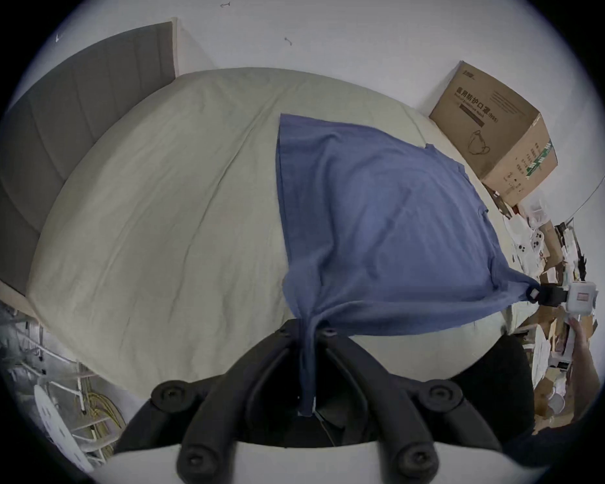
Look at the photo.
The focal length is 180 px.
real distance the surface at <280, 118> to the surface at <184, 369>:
0.469 m
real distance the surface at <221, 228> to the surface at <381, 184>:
0.266 m
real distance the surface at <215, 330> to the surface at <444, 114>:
1.362 m
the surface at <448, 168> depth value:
0.425 m
